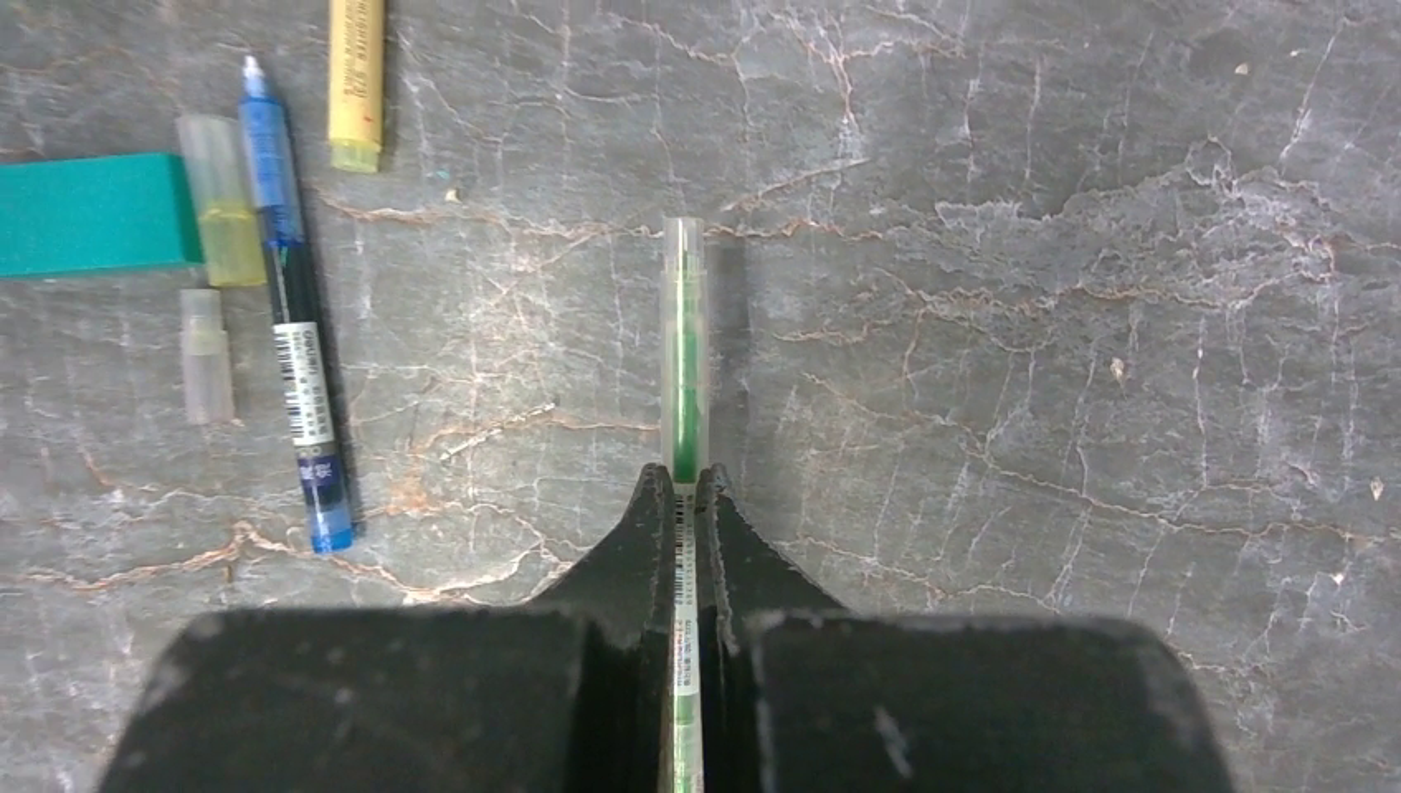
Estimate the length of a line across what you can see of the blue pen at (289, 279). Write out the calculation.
Real size: about 11.8 cm
Edges: (256, 62), (332, 550)
Size in the image = sqrt((332 - 256)^2 + (550 - 62)^2) = 494 px
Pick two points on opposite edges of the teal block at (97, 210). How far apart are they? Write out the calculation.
Real size: about 2.5 cm
Edges: (93, 159), (102, 271)
Size in the image = sqrt((102 - 93)^2 + (271 - 159)^2) = 112 px
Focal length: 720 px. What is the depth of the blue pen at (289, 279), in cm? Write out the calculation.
Depth = focal length * real size / size in the image = 720 * 11.8 / 494 = 17.2 cm
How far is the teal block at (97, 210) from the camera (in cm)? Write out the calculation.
Depth = focal length * real size / size in the image = 720 * 2.5 / 112 = 16.1 cm
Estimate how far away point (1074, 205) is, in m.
0.171
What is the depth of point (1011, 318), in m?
0.174
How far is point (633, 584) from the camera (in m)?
0.085
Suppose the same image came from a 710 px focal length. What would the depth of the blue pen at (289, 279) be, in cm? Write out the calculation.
Depth = focal length * real size / size in the image = 710 * 11.8 / 494 = 17.0 cm
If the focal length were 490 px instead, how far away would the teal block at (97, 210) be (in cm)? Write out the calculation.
Depth = focal length * real size / size in the image = 490 * 2.5 / 112 = 10.9 cm
